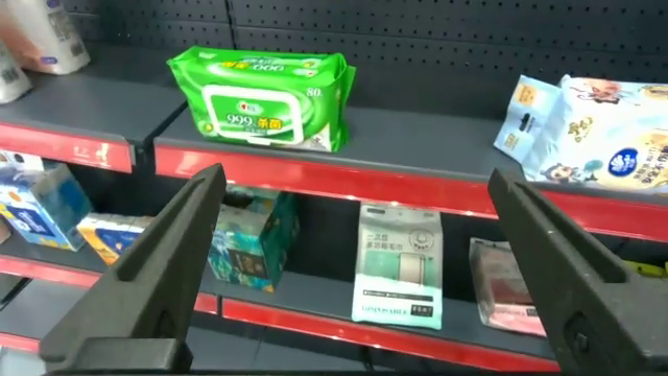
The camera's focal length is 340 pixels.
Question: I'm wondering how far the teal box at (251, 240) is from pixel (458, 189).
Answer: 37.7 centimeters

Question: What is the depth value of the pale green pack at (397, 260)?
Answer: 69.6 centimeters

Question: Report the depth value at pixel (161, 92).
Answer: 55.4 centimeters

Question: How far is the teal box at (251, 240) from where the picture was taken?
Answer: 61.7 centimeters

Question: Less than 80 centimeters between the lens and pixel (458, 189)?
Answer: yes

Question: Please tell me the depth of pixel (147, 96) as seen from the camera.
Answer: 54.6 centimeters

